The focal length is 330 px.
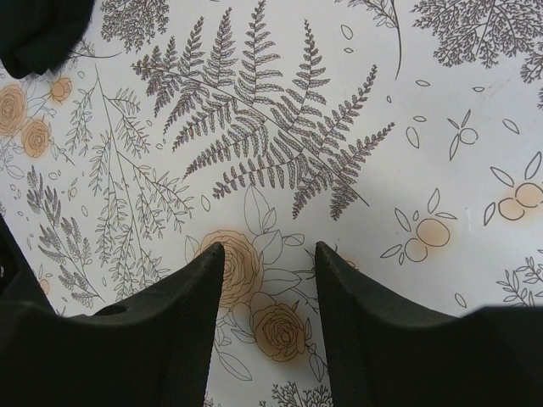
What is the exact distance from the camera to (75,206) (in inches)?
8.39

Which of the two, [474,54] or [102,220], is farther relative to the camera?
[102,220]

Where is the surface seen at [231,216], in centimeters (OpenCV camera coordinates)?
(-2.1, 0.5, 17.1)

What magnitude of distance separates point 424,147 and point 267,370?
0.409ft

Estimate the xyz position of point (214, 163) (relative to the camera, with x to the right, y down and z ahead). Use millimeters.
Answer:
(-31, -23, 177)

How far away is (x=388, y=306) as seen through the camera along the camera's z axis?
3.09 inches

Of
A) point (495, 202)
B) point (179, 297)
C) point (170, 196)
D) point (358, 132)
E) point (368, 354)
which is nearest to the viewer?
point (368, 354)

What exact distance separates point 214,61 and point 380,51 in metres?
0.087

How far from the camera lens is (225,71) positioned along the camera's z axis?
0.585 ft

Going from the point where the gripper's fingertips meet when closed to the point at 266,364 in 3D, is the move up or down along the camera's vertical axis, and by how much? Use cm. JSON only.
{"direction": "down", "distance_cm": 5.6}

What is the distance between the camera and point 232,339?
0.166 metres

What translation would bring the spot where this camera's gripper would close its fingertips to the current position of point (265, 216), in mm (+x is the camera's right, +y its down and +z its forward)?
(-2, -14, 15)

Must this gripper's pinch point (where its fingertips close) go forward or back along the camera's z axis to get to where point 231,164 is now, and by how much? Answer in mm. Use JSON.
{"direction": "forward", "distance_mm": 24}

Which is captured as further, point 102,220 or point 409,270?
point 102,220

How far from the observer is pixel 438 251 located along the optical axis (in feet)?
0.443

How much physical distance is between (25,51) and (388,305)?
0.264 m

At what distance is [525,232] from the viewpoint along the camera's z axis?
125 millimetres

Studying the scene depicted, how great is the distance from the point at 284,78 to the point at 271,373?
144mm

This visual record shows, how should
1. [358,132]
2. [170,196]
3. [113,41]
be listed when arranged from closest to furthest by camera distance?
[358,132] → [170,196] → [113,41]

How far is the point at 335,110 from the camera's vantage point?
155 mm

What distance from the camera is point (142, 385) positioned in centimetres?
6.2

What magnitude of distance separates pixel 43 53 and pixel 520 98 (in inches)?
10.58

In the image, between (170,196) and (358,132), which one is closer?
(358,132)

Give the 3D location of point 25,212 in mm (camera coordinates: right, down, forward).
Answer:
(-172, 4, 231)

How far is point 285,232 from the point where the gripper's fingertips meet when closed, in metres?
0.015

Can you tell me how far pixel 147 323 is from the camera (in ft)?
0.200
